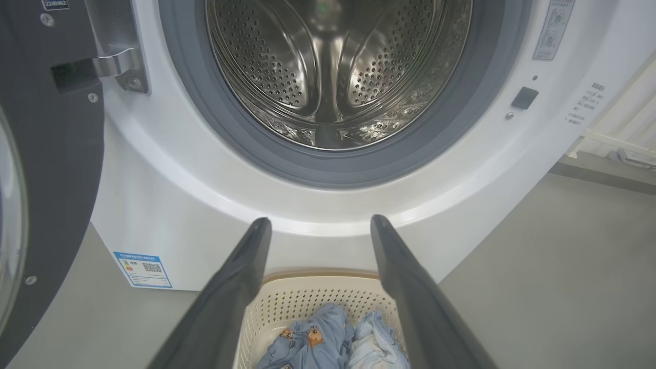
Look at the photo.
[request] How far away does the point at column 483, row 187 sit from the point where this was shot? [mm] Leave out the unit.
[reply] 330
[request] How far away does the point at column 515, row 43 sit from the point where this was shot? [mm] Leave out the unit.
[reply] 228
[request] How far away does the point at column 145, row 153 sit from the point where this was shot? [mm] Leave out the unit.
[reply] 259
